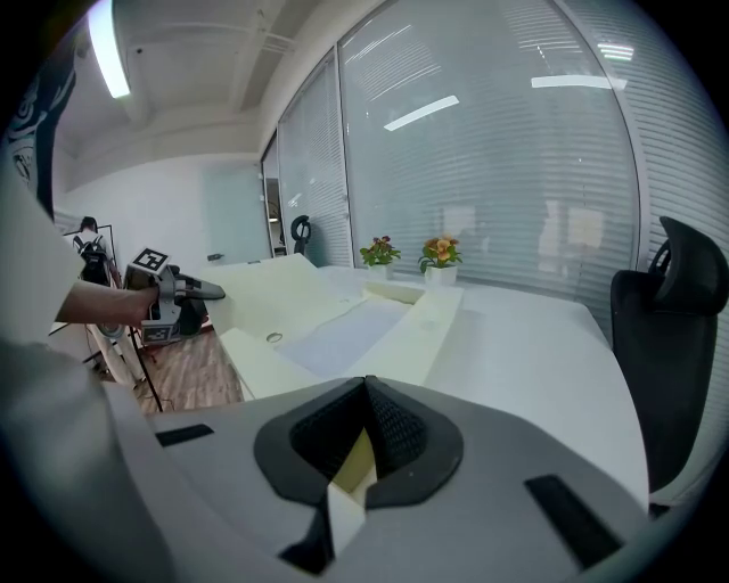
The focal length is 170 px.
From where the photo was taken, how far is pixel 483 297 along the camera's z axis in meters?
0.37

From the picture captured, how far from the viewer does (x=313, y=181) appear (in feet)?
3.37

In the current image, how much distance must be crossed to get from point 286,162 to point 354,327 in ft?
5.71

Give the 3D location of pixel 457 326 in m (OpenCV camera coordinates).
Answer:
(0.155, 0.061, 0.271)

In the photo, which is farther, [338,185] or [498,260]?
[338,185]

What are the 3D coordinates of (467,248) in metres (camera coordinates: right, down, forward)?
(0.319, -0.131, 0.489)

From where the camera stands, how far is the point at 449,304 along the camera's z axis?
9.46 inches

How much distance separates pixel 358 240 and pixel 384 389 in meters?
0.83

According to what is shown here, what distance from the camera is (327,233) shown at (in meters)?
1.05

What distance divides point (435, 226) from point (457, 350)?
46.5cm

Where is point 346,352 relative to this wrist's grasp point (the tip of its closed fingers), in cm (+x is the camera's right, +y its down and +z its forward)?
(-2.0, 3.4, 12.5)

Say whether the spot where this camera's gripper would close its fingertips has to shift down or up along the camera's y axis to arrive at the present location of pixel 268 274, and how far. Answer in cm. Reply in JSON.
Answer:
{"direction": "up", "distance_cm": 9.2}

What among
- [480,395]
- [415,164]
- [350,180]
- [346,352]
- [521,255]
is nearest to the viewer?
[480,395]

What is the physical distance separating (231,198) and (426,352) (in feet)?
9.29

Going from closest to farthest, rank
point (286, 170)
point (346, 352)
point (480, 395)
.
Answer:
point (480, 395)
point (346, 352)
point (286, 170)

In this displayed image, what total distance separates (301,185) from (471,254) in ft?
4.20

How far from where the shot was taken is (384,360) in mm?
144

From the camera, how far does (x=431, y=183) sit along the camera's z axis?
0.51 meters

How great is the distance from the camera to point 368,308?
364 millimetres

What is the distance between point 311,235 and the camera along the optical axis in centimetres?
120.1

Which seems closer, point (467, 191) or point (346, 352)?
point (346, 352)

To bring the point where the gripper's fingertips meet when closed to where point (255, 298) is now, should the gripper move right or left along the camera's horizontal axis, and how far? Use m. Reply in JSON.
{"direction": "left", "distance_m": 0.235}

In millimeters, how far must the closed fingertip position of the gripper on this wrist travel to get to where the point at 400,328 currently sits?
94

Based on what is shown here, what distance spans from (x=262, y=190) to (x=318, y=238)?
182.7 cm

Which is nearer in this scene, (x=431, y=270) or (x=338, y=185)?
(x=431, y=270)

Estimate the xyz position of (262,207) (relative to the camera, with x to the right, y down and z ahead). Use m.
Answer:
(-1.491, -1.187, 2.114)

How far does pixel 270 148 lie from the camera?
167.0 centimetres
